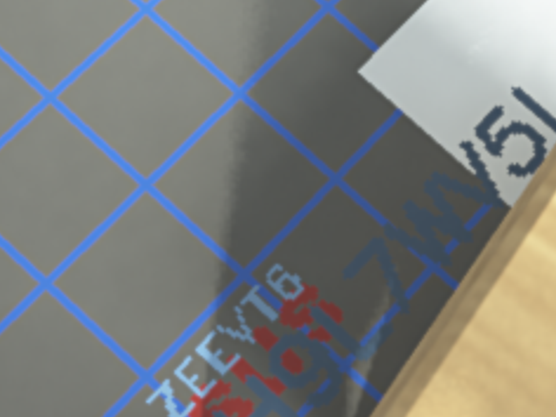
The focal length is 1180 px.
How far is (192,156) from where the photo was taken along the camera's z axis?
0.12 meters

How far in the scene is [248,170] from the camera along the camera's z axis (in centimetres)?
11.6

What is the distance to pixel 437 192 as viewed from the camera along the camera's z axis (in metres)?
0.12

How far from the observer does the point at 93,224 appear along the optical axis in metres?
0.11

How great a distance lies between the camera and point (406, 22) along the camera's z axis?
0.391 feet

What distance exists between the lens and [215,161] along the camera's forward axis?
116mm

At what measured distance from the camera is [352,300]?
113 mm

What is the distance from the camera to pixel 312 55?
0.388ft

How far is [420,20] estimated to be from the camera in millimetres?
119
